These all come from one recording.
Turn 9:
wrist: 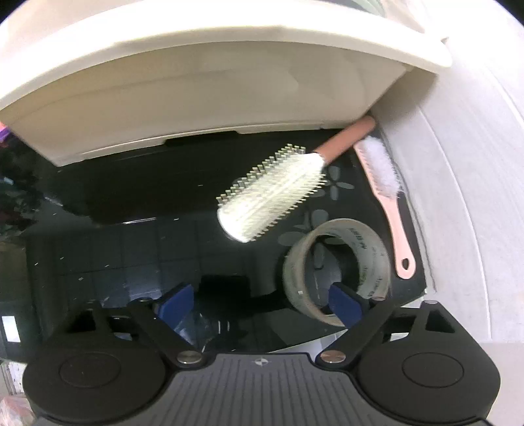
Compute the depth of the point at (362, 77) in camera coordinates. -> The point at (362, 77) sits 16.6cm from the camera.
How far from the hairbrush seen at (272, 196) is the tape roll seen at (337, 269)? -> Measured point to point, the tape roll seen at (337, 269) and the hairbrush seen at (272, 196) are 9.1cm apart.
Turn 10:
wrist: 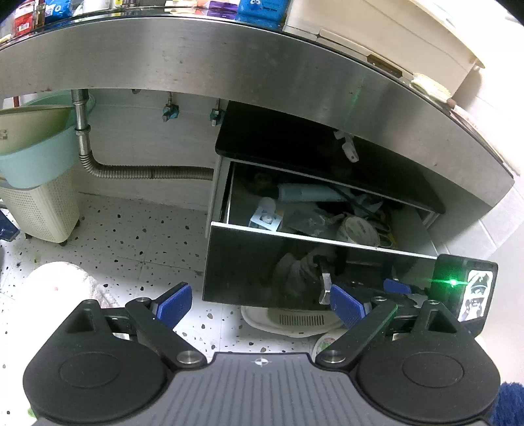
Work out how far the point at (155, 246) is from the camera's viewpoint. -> In camera coordinates, the point at (155, 246) has a depth of 84.0cm.
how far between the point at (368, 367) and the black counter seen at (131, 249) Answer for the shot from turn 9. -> Straight-line distance, the point at (368, 367) to the black counter seen at (131, 249): 20.4cm.
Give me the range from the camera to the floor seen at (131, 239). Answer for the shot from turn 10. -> The depth of the floor seen at (131, 239) is 82.8cm.
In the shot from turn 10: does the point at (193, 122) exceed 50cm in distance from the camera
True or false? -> True
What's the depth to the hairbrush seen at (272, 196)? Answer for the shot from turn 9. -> The hairbrush seen at (272, 196) lies at roughly 20.1cm from the camera.
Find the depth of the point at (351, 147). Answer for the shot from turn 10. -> The photo places the point at (351, 147) at a depth of 37.5cm.
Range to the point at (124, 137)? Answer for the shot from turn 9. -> The point at (124, 137) has a depth from the camera of 19.3cm.
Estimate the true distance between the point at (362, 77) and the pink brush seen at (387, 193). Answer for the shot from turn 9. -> The distance of the point at (362, 77) from the pink brush seen at (387, 193) is about 12.6cm.
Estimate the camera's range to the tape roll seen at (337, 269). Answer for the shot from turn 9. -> Looking through the camera, the tape roll seen at (337, 269) is about 21.8cm away.
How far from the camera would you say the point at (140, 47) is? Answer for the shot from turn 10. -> The point at (140, 47) has a depth from the camera of 14.2cm.
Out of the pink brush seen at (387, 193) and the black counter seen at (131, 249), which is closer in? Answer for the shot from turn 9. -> Comparing how far the pink brush seen at (387, 193) and the black counter seen at (131, 249) are from the camera, the nearer is the black counter.
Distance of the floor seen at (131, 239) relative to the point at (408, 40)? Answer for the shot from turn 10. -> distance from the point at (408, 40) to the floor seen at (131, 239) is roughly 100.5cm
